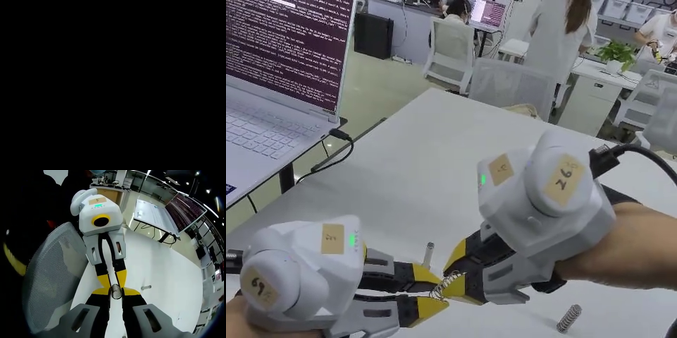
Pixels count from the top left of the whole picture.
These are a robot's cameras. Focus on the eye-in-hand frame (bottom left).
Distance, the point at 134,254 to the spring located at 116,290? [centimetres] 26
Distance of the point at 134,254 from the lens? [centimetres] 35
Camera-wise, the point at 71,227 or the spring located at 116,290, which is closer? spring located at 116,290
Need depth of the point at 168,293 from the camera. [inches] 11
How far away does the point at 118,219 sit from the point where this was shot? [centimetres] 11
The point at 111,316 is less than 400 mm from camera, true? Yes.
